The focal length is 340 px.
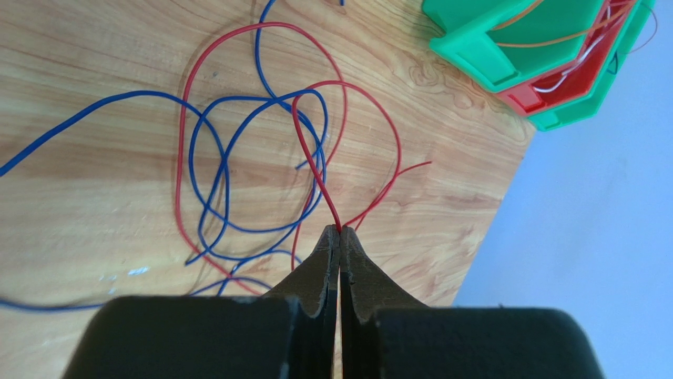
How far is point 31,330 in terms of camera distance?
140 millimetres

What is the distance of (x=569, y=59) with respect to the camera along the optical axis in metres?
0.262

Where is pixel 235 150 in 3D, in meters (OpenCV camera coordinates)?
(-0.054, -0.021, 0.174)

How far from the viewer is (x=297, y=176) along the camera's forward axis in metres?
0.214

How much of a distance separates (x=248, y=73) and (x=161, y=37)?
41 millimetres

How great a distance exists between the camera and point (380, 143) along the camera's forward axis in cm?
26.3

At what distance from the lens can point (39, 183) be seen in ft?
0.398

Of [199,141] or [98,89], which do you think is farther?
[199,141]

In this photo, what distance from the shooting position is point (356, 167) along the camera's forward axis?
0.254 m

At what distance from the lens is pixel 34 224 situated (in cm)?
12.5

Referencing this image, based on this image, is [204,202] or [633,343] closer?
[204,202]

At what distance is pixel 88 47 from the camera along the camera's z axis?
0.379 ft

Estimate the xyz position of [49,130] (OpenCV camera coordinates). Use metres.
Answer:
(-0.101, -0.021, 0.117)

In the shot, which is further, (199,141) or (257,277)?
(257,277)

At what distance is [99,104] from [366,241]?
0.231m

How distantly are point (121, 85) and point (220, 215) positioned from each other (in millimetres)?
79

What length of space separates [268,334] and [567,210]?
68.5 cm

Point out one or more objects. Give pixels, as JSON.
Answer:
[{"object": "blue cables", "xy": [226, 170]}]
